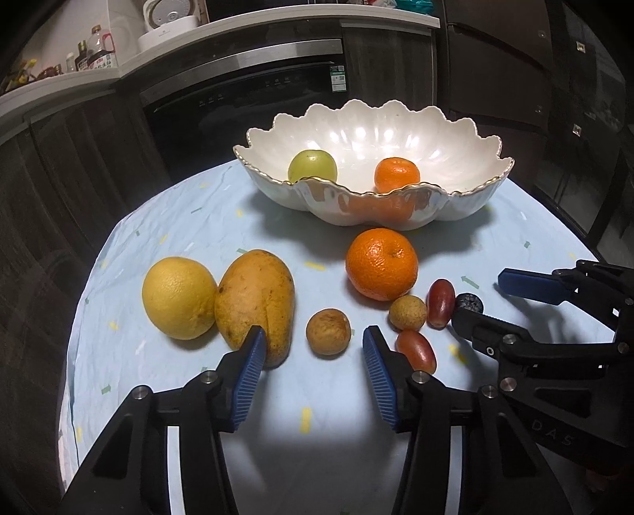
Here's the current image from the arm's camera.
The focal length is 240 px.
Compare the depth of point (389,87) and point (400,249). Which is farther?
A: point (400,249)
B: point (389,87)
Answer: B: point (389,87)
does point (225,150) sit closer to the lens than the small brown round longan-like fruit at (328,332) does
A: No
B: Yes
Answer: A: No
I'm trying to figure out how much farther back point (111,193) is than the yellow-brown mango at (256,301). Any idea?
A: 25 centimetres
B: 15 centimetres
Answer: A: 25 centimetres
